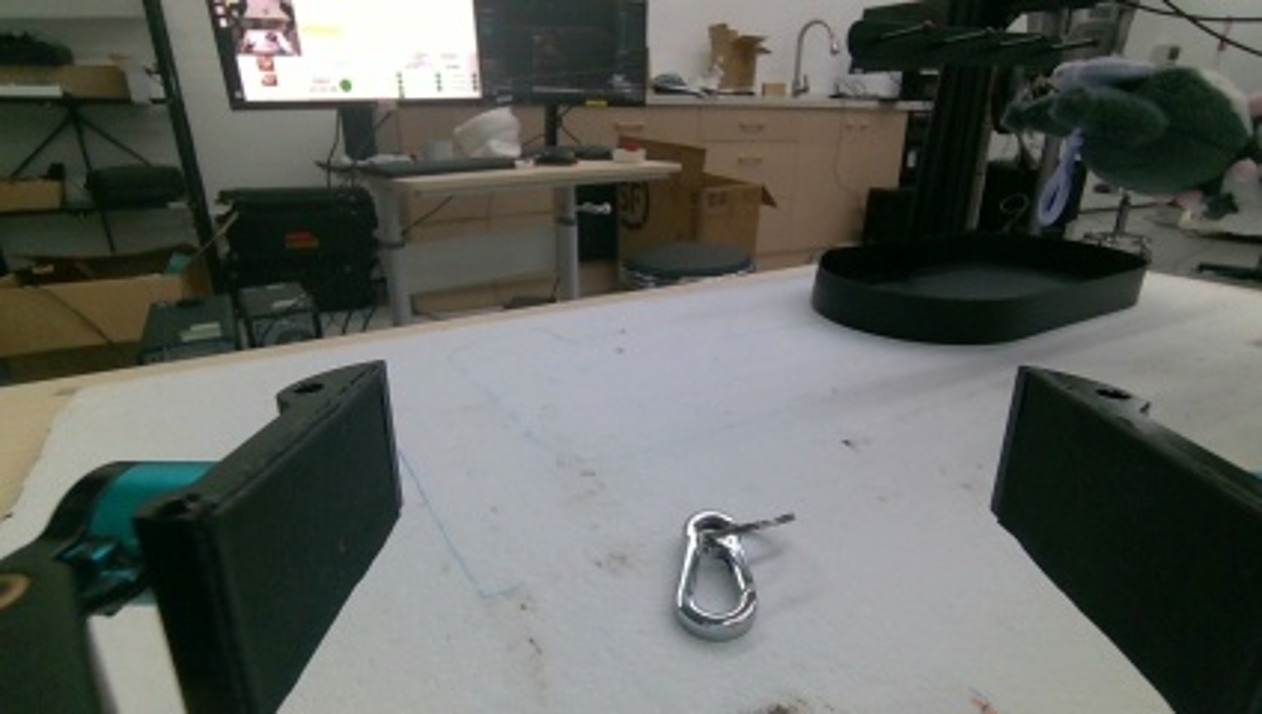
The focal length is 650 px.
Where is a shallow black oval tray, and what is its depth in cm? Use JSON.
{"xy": [1022, 269], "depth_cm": 58.8}
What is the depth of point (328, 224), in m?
2.462
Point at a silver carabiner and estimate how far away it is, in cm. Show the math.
Position in the image: (712, 531)
Endpoints: (680, 575), (751, 575)
Span in pixels = 751 - 680 = 71 px
Real span ≈ 2.2 cm
Depth = focal length * real span / span in pixels = 650 * 2.2 / 71 = 20.1 cm
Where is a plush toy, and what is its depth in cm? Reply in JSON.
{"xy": [1153, 123], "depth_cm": 28.4}
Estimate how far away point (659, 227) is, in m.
2.514
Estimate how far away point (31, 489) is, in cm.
25.4
